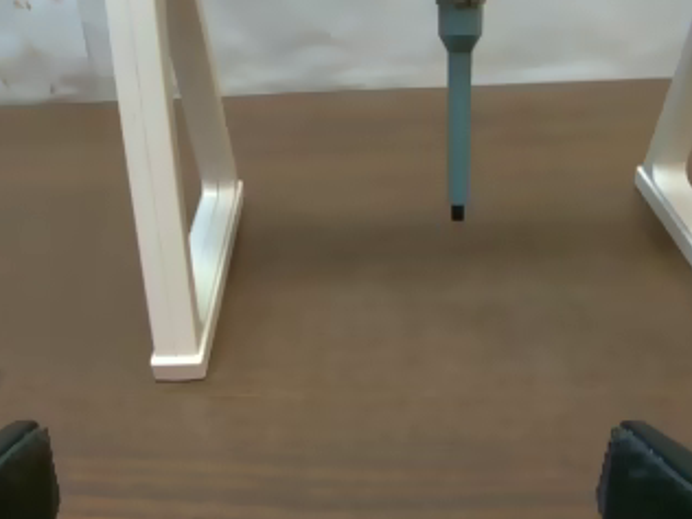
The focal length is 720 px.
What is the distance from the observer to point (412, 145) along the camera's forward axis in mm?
533

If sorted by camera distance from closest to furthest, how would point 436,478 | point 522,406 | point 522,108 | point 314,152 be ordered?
point 436,478 < point 522,406 < point 314,152 < point 522,108

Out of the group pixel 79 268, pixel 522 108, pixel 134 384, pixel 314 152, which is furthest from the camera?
pixel 522 108

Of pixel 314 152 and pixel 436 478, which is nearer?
pixel 436 478

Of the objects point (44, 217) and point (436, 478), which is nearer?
point (436, 478)

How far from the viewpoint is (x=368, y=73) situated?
0.617m

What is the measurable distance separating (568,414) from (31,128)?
0.485m

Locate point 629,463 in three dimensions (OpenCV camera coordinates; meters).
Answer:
(0.034, 0.025, 0.090)

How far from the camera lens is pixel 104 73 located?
2.020 ft

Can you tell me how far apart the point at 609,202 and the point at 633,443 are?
39.8 cm

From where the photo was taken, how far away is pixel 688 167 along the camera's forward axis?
49.1 cm

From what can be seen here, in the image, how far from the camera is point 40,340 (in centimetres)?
37.7

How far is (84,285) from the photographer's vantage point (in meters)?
0.413

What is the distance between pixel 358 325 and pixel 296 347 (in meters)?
0.035

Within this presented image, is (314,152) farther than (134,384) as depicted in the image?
Yes

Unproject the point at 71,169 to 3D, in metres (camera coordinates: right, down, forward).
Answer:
(-0.205, -0.067, 0.527)

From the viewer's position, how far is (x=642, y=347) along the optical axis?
0.356m

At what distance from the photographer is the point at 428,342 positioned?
365 millimetres

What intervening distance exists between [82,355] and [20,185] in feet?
0.675

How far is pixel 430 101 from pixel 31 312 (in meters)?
0.354

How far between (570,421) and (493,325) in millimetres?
68

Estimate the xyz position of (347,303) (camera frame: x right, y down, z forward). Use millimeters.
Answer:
(0, 23, 392)

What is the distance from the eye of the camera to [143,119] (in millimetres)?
299
